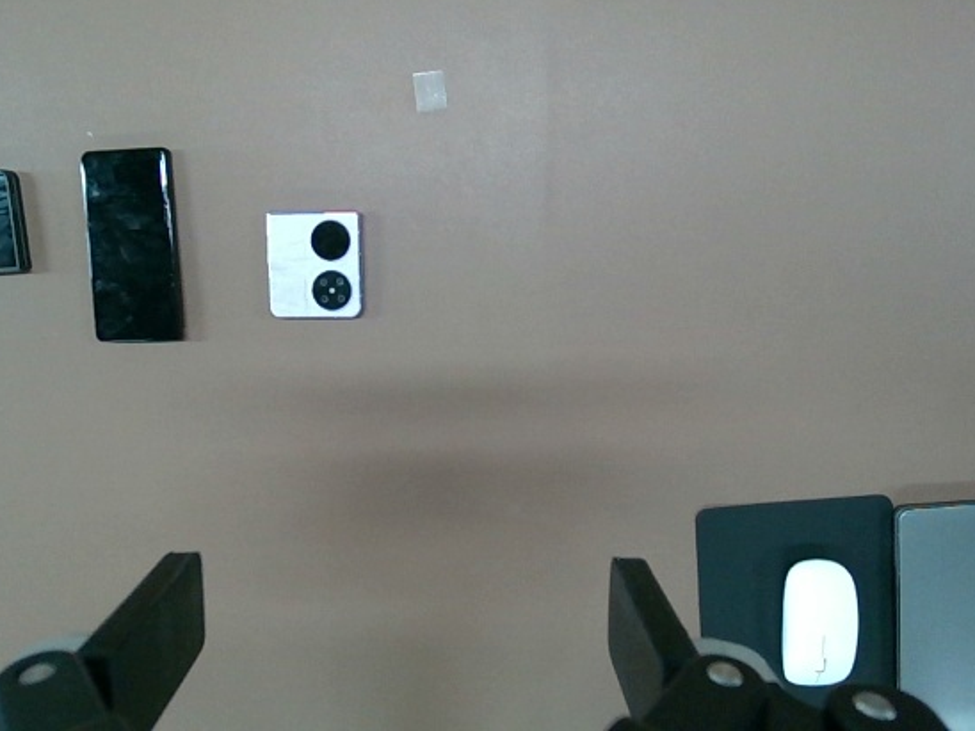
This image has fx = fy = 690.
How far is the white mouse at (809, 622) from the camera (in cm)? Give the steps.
Actual size ≈ 6.2 cm
Edge pixels: (781, 622), (858, 622)
Size in pixels = 858 - 781 = 77 px
Depth = focal length * actual size / size in pixels = 690 * 6.2 / 77 = 55.6 cm
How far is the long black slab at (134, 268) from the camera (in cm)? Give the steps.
Actual size ≈ 15.8 cm
Edge pixels: (124, 149), (141, 342)
Size in pixels = sqrt((141 - 124)^2 + (342 - 149)^2) = 194 px
Depth = focal length * actual size / size in pixels = 690 * 15.8 / 194 = 56.2 cm
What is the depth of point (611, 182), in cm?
54.4
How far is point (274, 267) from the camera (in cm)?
55.7
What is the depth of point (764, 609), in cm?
58.1
